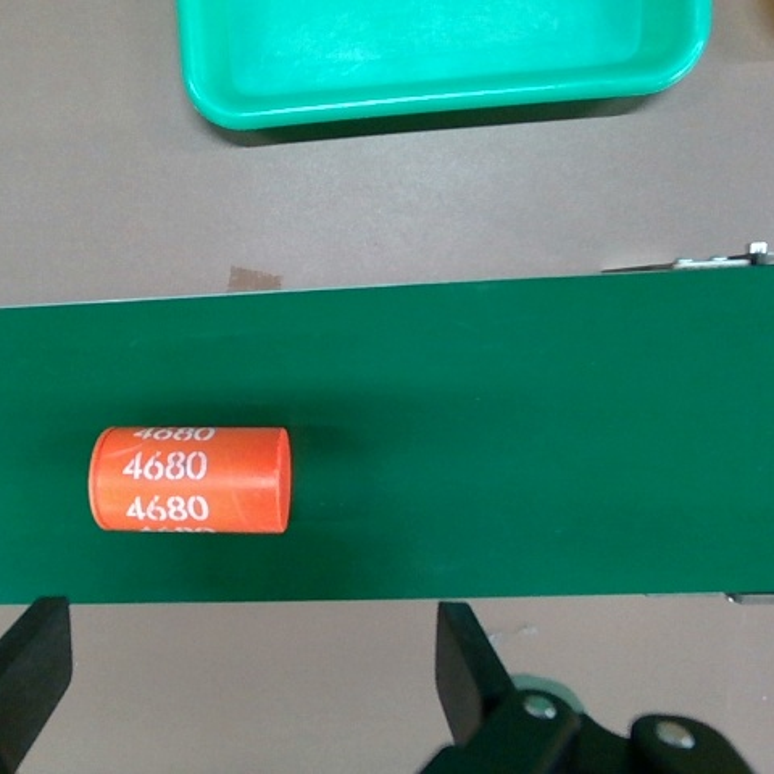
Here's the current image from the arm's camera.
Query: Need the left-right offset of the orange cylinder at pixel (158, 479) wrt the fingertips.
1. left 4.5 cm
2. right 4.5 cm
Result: 1
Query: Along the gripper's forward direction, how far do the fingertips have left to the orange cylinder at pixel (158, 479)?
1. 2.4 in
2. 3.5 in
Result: 2
